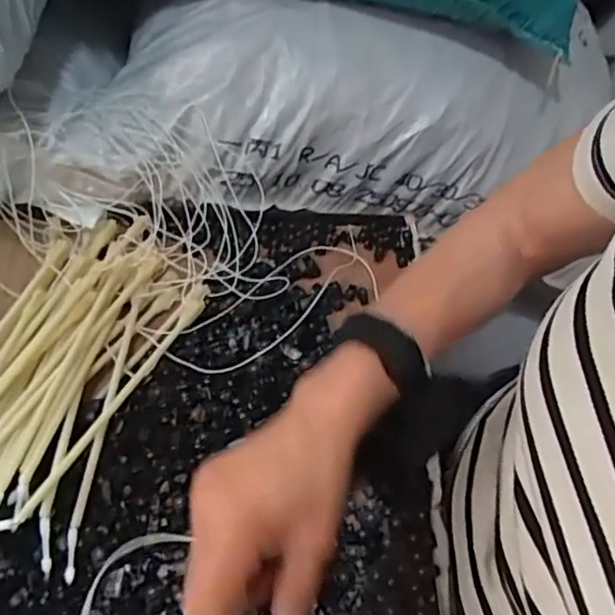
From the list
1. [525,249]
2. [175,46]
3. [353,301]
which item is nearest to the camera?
[525,249]

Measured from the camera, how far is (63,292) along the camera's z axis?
0.484 meters

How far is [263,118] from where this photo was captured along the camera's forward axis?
55.1cm

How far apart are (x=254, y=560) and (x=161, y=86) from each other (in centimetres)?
41.2

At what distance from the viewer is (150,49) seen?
58.2 centimetres

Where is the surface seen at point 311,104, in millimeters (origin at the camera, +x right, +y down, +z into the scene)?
(4, -188, 560)

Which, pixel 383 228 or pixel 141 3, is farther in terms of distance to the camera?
pixel 141 3

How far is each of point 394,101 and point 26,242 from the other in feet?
1.177

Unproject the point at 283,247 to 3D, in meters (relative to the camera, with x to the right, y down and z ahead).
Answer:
(-0.022, -0.054, 0.543)

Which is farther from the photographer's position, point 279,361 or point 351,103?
point 351,103

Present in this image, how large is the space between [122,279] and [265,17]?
276mm

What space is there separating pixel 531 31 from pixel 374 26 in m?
0.153

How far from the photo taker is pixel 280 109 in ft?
1.816

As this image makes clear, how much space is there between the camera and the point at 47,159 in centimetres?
49.9

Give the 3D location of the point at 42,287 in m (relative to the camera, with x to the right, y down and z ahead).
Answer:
(-0.211, -0.017, 0.489)

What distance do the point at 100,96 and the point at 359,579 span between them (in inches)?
17.50

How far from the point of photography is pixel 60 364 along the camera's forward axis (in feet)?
1.475

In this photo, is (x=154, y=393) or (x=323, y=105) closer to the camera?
(x=154, y=393)

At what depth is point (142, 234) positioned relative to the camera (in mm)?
533

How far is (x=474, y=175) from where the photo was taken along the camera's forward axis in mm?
630

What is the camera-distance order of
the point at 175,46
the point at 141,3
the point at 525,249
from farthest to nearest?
1. the point at 141,3
2. the point at 175,46
3. the point at 525,249

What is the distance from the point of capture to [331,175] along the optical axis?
1.965 ft

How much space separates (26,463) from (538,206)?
1.170 feet
